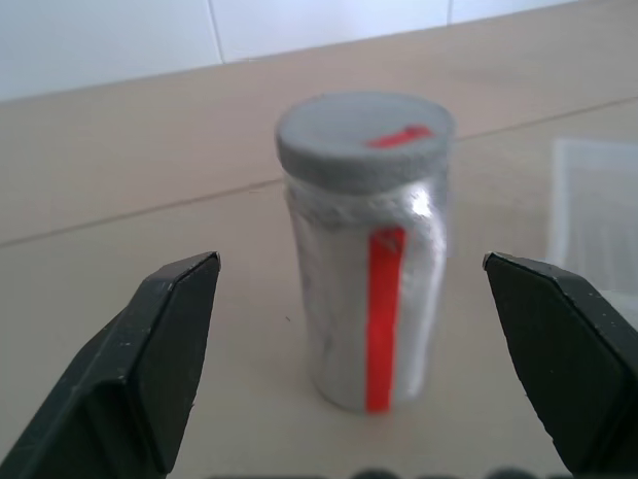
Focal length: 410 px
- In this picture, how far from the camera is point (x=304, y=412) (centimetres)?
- Approximately 15.6 centimetres.
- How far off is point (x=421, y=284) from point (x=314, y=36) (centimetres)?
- About 57.6 centimetres apart.
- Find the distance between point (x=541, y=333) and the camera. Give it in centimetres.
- It's about 7.9 centimetres away.
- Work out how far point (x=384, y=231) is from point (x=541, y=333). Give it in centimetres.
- Somewhere around 4.2 centimetres.
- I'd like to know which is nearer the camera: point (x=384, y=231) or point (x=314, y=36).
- Point (x=384, y=231) is closer.
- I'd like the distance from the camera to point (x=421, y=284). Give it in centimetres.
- Around 12.0 centimetres.
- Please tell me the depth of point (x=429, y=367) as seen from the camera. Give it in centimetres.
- Somewhere near 16.7 centimetres.
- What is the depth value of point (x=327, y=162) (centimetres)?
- 9.9 centimetres.
